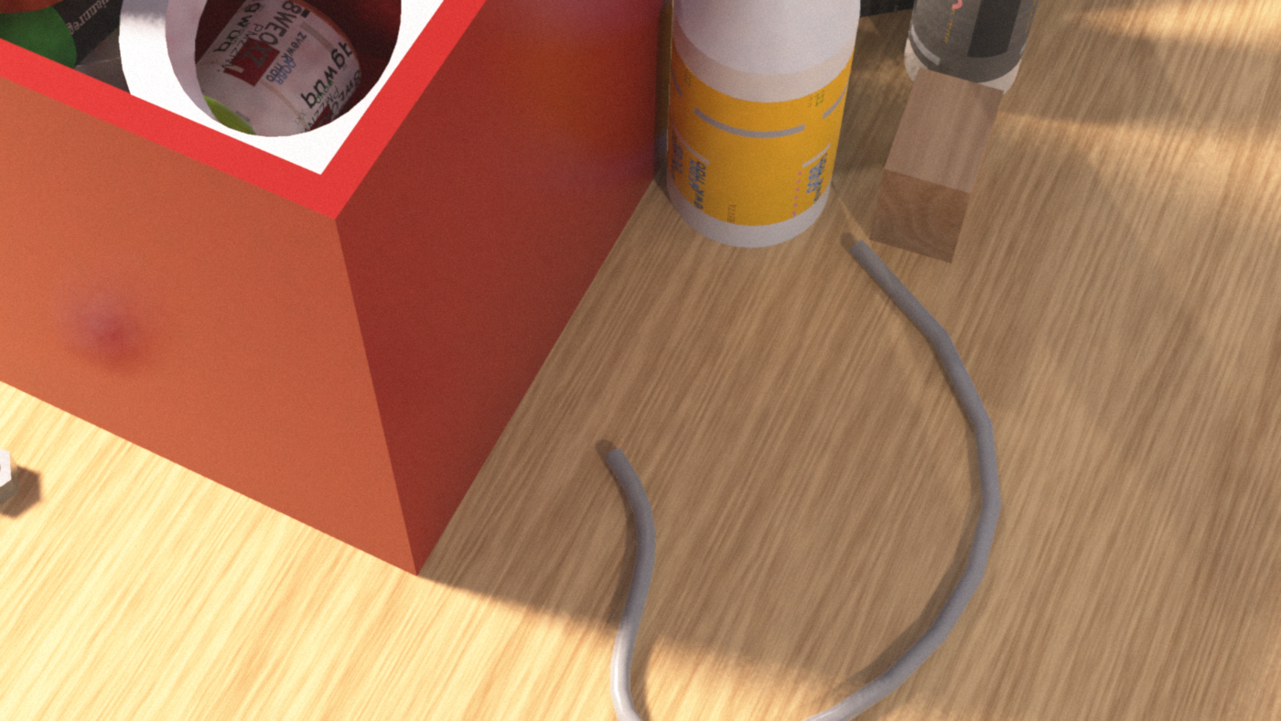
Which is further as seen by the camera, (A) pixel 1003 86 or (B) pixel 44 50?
(A) pixel 1003 86

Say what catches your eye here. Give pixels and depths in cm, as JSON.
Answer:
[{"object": "block", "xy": [934, 165], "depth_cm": 68.5}]

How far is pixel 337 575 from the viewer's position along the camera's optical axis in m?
0.652

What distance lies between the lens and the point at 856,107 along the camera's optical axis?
756 millimetres

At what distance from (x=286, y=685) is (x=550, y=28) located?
0.240 metres

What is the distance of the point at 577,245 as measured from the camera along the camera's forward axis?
0.675 m

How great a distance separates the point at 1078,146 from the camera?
74.8cm

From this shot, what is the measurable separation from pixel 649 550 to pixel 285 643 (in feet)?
0.419

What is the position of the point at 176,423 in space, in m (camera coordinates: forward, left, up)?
(0.638, 0.157, -0.021)

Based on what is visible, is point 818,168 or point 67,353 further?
point 818,168

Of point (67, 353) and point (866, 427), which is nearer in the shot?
point (67, 353)

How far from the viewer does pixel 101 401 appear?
65.5 centimetres

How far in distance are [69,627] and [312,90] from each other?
8.41 inches

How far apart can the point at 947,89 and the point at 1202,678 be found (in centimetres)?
23.2

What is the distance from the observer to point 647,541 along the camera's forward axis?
653mm

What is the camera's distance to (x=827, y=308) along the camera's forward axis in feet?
2.326

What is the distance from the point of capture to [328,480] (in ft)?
2.017

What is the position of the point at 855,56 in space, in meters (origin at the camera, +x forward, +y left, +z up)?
(0.769, -0.088, 0.124)
